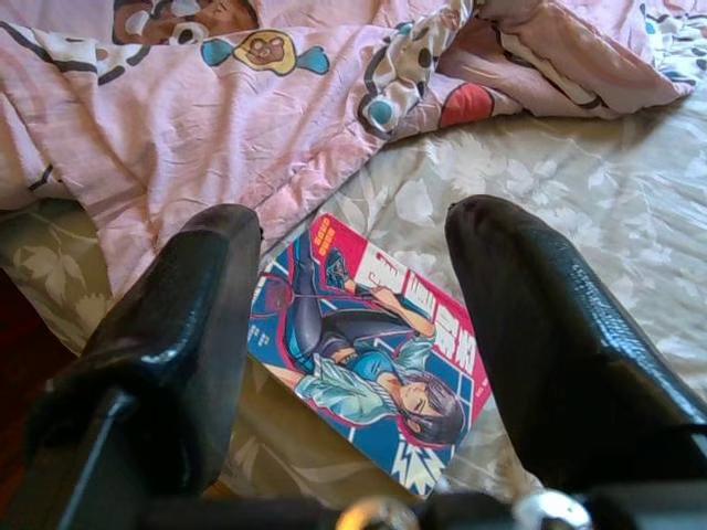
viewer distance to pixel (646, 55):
56.7 centimeters.
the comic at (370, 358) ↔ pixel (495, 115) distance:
32.6 centimeters.
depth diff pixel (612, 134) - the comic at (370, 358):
17.5 centimeters.
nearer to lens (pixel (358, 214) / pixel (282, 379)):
Pixel (282, 379).
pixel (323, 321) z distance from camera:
35.2 centimeters.
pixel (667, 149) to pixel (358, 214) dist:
37.6 centimeters.
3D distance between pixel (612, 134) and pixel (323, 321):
41.4 centimeters.
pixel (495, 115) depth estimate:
50.4 centimeters.
